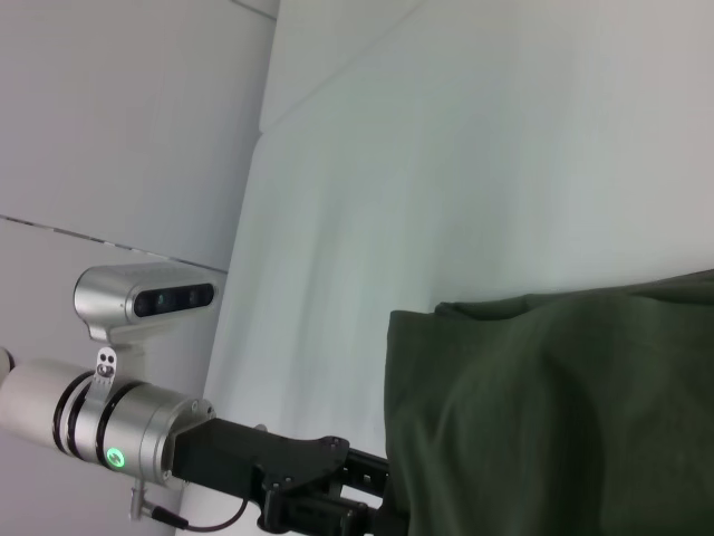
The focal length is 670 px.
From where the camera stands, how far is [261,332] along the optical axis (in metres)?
0.808

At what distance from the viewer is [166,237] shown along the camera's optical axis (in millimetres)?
1026

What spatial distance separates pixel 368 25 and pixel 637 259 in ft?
1.607

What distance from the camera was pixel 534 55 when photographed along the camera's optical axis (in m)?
0.457

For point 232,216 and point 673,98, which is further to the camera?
point 232,216

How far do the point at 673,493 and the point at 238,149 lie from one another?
907 millimetres

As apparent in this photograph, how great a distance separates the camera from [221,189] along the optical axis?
106.6cm

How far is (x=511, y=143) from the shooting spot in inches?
17.91

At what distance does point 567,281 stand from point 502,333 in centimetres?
4.6

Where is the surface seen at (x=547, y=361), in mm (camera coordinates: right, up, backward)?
(94, -46, -347)

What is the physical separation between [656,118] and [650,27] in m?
0.057

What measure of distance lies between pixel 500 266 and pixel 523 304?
60 mm

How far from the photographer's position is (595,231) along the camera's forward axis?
37.0 centimetres

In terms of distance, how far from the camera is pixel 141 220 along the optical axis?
101.0cm

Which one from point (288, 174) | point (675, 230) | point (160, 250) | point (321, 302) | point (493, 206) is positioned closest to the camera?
point (675, 230)

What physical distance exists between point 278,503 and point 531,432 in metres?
0.145

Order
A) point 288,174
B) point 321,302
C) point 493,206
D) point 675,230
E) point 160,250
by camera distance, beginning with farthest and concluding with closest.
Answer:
point 160,250
point 288,174
point 321,302
point 493,206
point 675,230

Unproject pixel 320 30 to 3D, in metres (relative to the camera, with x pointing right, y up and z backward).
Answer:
(-0.055, 0.310, -0.876)

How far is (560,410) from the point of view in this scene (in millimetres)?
331

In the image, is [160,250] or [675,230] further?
[160,250]

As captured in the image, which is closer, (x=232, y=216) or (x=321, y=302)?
(x=321, y=302)

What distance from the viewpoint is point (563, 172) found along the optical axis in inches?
15.88

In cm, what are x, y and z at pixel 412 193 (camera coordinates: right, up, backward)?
(4.0, 6.4, -56.0)
